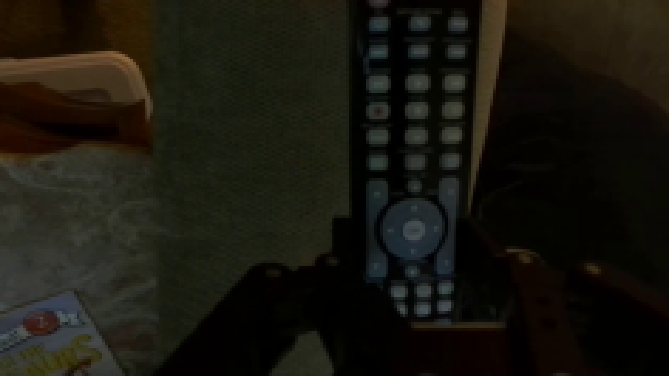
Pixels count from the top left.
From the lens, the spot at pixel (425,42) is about 0.14 m away.
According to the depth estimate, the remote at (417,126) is 0.14 m from the camera.
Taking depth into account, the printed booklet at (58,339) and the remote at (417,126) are 0.39 m apart.
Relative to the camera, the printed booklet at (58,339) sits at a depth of 0.35 m.
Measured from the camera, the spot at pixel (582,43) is 0.55 m away.
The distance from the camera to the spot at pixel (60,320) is 0.35 m.
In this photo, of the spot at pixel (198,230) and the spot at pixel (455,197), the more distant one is the spot at pixel (198,230).
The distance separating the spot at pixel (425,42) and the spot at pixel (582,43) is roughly 0.54 m.
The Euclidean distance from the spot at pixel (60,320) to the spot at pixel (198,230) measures 0.21 m.
